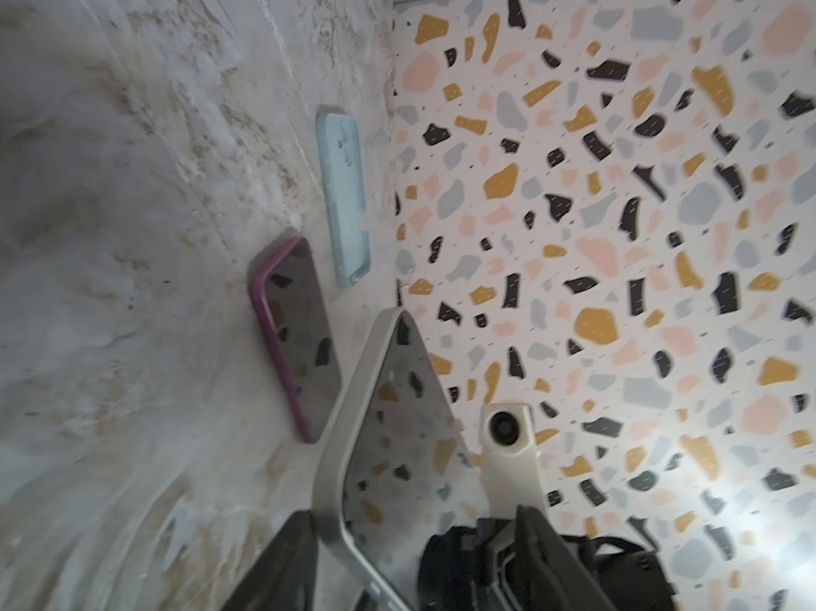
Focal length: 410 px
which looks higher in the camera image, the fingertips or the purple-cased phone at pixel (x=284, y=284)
The purple-cased phone at pixel (x=284, y=284).
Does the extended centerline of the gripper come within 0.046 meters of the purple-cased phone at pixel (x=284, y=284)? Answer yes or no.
No.
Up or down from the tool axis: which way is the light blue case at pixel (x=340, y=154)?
up
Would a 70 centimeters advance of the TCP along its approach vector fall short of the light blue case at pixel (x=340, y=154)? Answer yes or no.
No.
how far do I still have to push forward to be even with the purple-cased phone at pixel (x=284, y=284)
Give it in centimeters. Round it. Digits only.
19
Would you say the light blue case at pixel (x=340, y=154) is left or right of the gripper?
left
